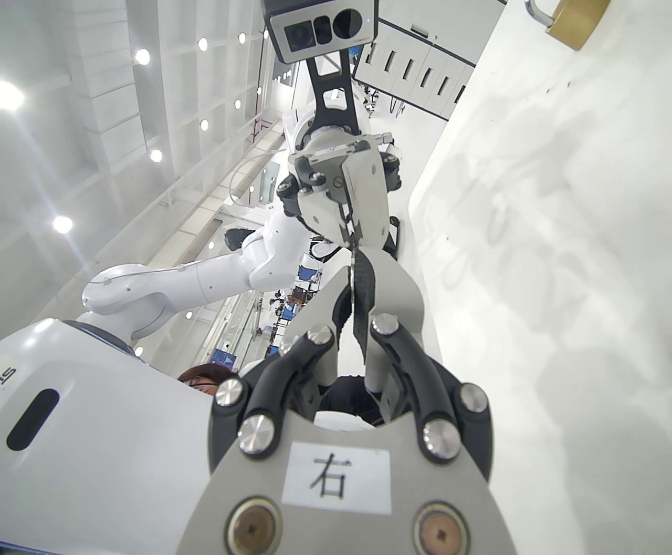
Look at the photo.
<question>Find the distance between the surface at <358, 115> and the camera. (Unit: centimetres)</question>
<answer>It's roughly 23.4 cm from the lens.</answer>
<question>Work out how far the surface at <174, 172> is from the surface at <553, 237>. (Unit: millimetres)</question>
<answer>That's roughly 5119 mm.</answer>
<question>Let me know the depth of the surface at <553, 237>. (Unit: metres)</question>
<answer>Maybe 0.176 m.</answer>
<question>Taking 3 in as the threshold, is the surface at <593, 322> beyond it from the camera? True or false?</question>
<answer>True</answer>
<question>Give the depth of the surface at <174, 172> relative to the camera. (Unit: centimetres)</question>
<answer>Its depth is about 406.9 cm.</answer>
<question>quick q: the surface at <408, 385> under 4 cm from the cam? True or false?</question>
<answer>False</answer>
